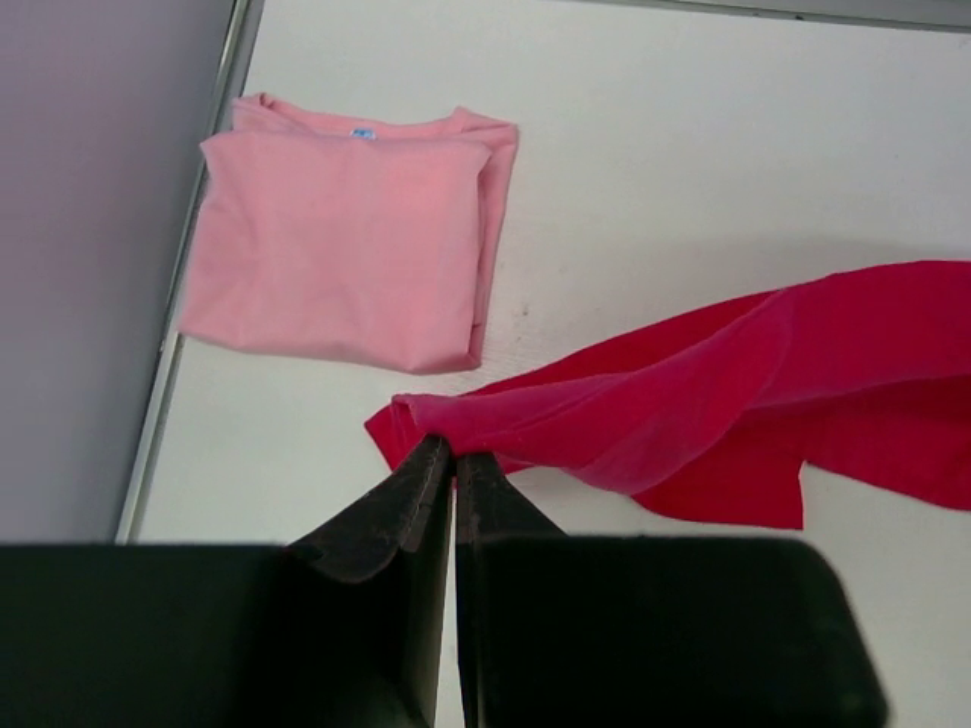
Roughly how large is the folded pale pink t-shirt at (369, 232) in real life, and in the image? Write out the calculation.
Real size ≈ 24.8 cm
Endpoints: (200, 208), (495, 250)
Size in pixels = √((495 - 200)² + (250 - 208)²) = 298 px
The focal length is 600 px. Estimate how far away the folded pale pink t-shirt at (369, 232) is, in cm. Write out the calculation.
Distance = focal length · real size / size in pixels = 600 · 24.8 / 298 = 49.9 cm
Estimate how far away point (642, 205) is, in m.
0.49
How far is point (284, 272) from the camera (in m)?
0.49
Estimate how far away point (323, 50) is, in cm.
54.0
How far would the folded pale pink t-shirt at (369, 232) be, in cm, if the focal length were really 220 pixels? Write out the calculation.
Distance = focal length · real size / size in pixels = 220 · 24.8 / 298 = 18.3 cm
